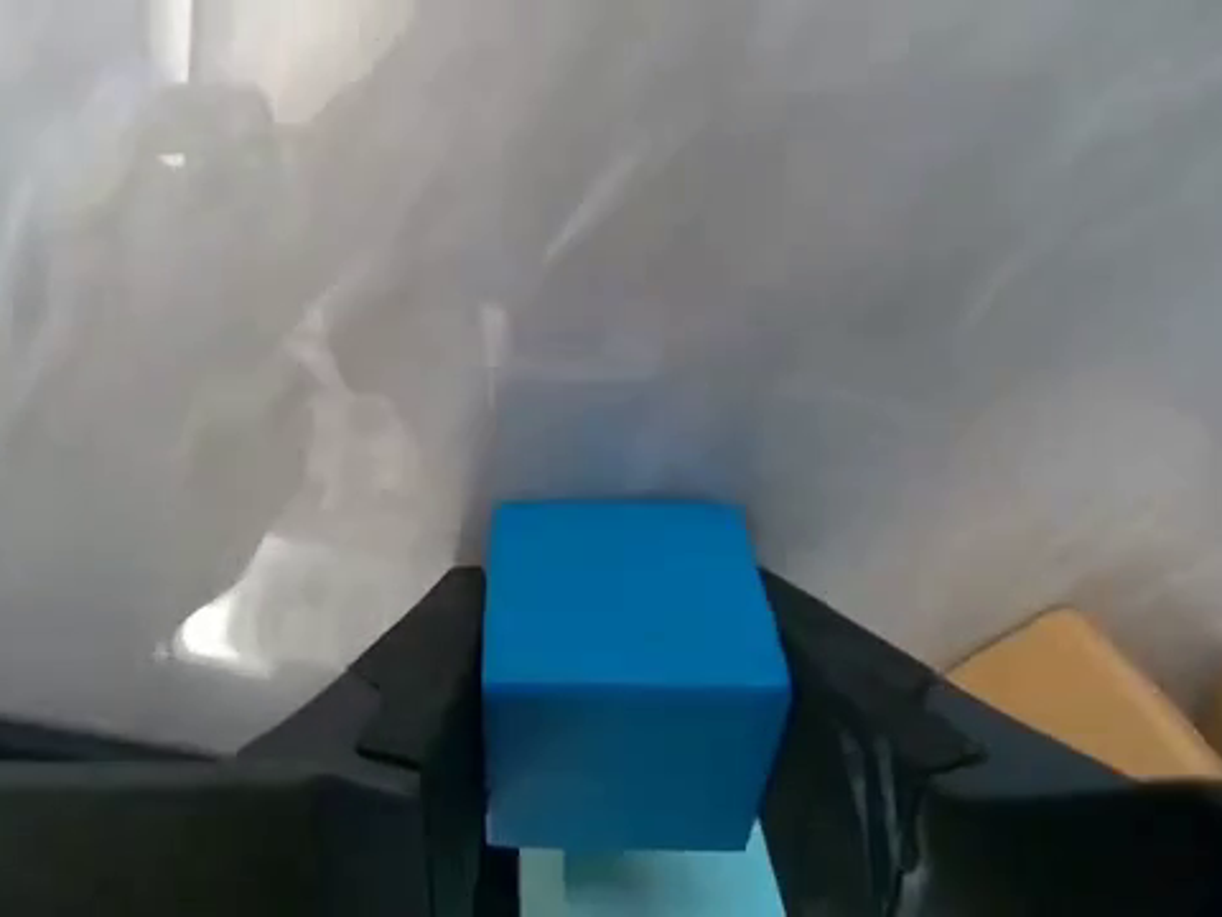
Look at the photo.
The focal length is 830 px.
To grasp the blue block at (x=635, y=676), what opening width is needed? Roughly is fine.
3 cm
